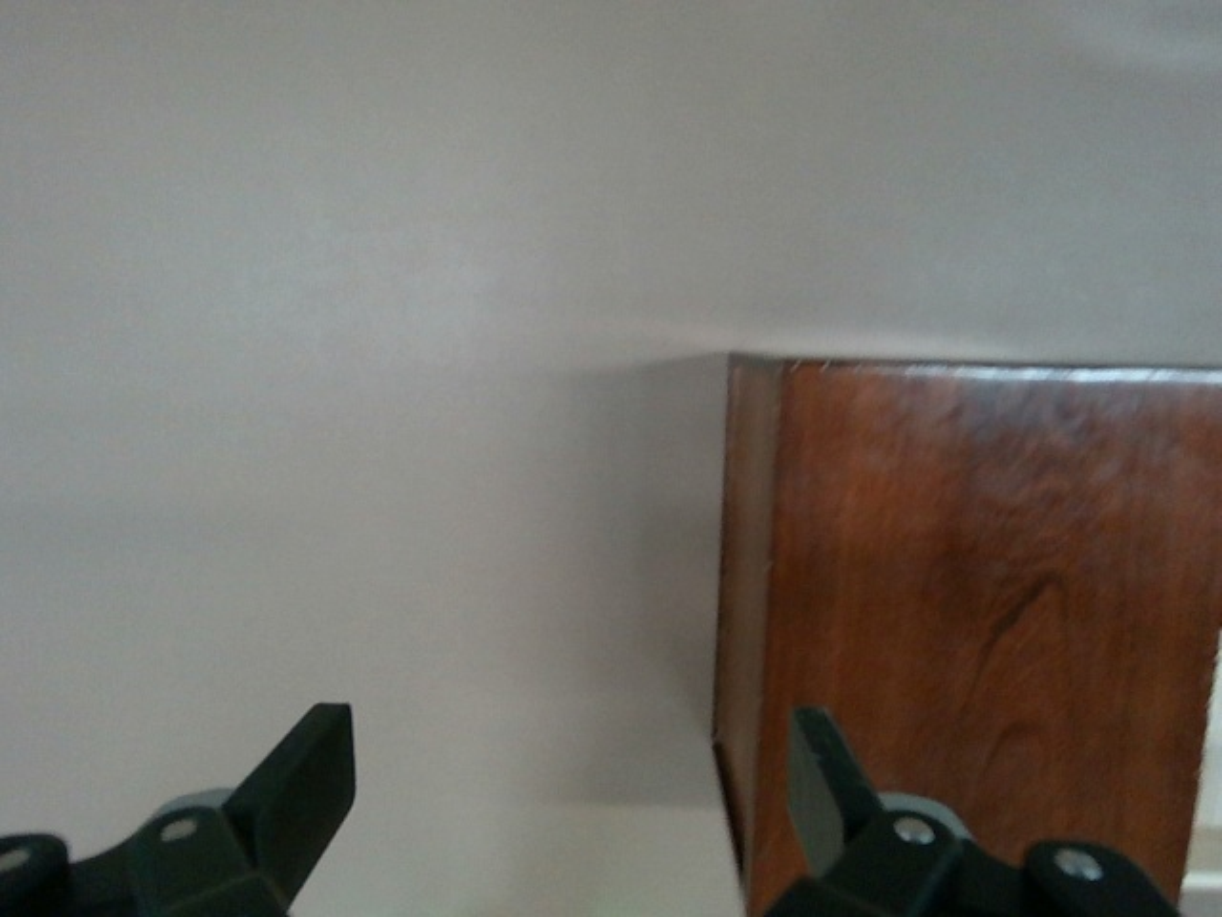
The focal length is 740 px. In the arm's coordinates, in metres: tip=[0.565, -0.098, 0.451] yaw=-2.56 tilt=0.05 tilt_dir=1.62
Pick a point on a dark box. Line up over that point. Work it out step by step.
Dark box: pixel (974, 629)
Going straight down, the gripper lands at: (619, 468)
Offset right in the picture ~ 0.204 m
Offset up in the picture ~ -0.066 m
Picture right, in the arm's axes = (cos(yaw), sin(yaw)) = (cos(-2.56), sin(-2.56)) = (-0.836, -0.549)
Picture up, in the arm's axes = (-sin(yaw), cos(yaw)) = (0.549, -0.836)
Move = offset right * picture right + offset up * picture up = 0.204 * (-0.836, -0.549) + (-0.066) * (0.549, -0.836) = (-0.207, -0.057) m
New position = tip + move = (0.565, -0.098) + (-0.207, -0.057) = (0.358, -0.155) m
Distance to move = sqrt((-0.207)**2 + (-0.057)**2) = 0.215 m
Already lined up (within 0.02 m)? 0.215 >= 0.02, so no
